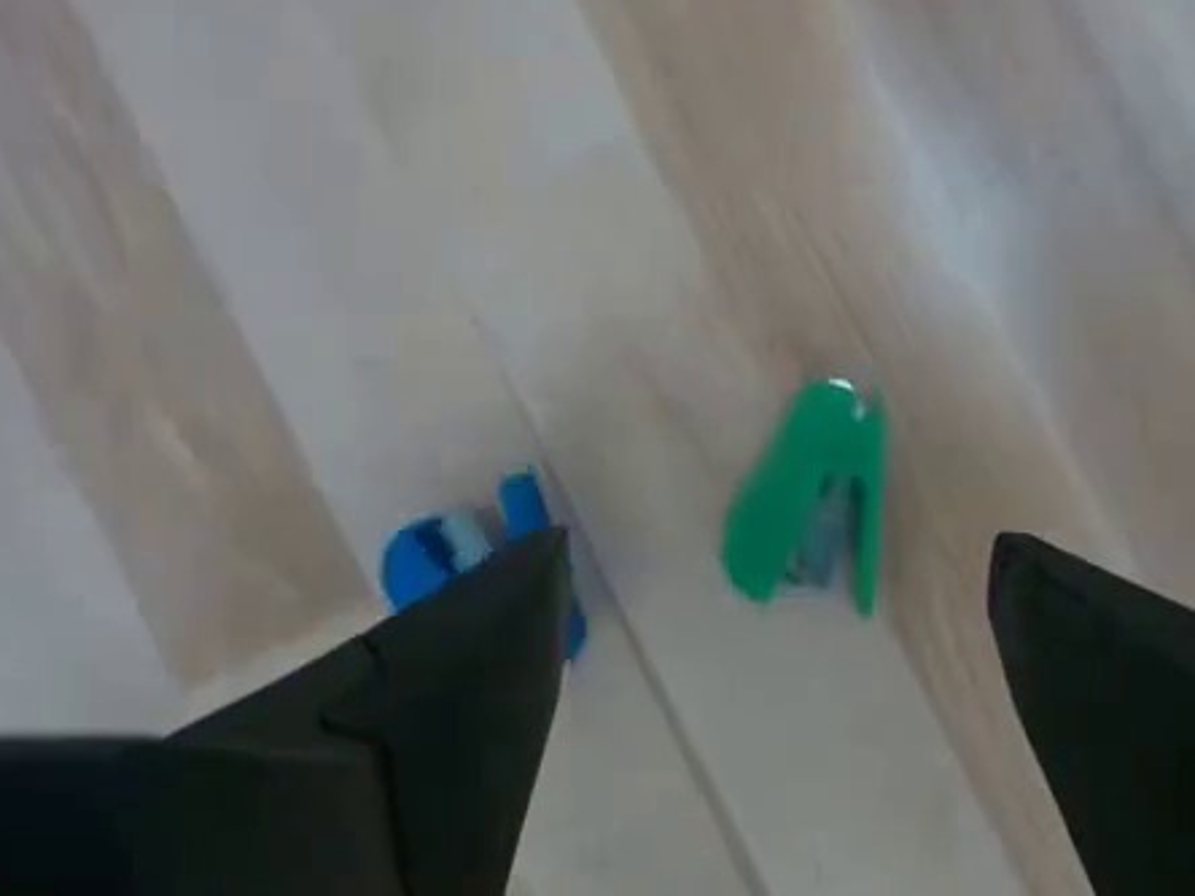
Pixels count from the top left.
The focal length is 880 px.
Does the small green stapler seen at (806, 499) measure less than 1 centimetre from side to side?
(A) No (B) Yes
=> A
The small green stapler seen at (806, 499), length end to end?
(A) 7 centimetres (B) 4 centimetres
=> B
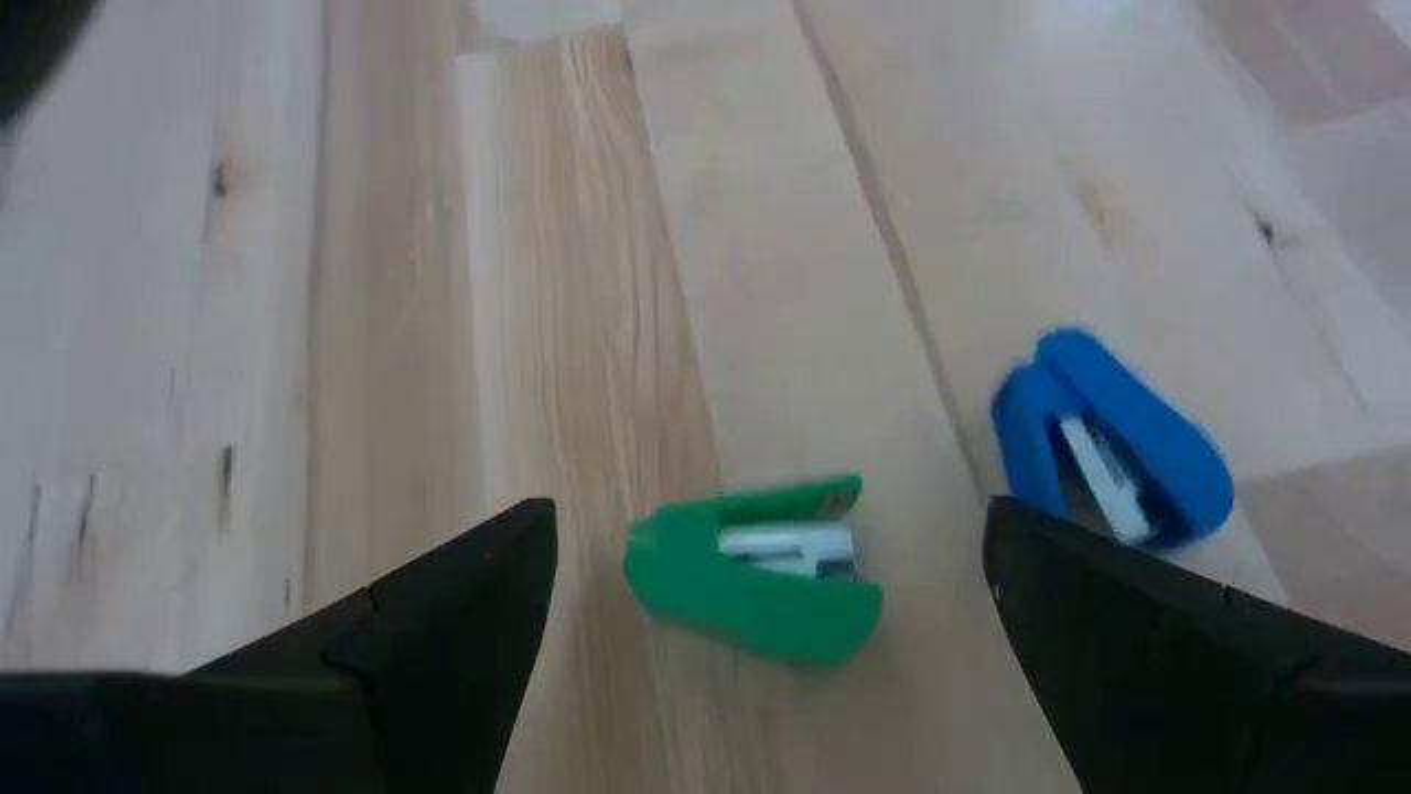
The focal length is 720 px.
Does the green stapler seen at (755, 570) measure less than 7 centimetres from side to side?
(A) Yes (B) No
=> A
